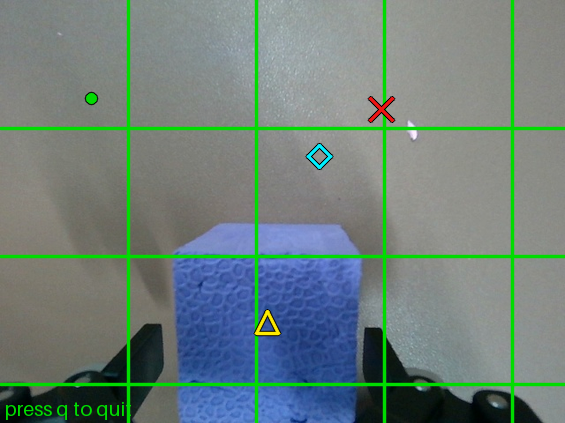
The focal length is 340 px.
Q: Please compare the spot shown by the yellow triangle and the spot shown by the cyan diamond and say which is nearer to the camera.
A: the spot shown by the yellow triangle
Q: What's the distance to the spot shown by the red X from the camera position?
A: approx. 6.2 inches
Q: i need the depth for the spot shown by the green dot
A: approx. 6.5 inches
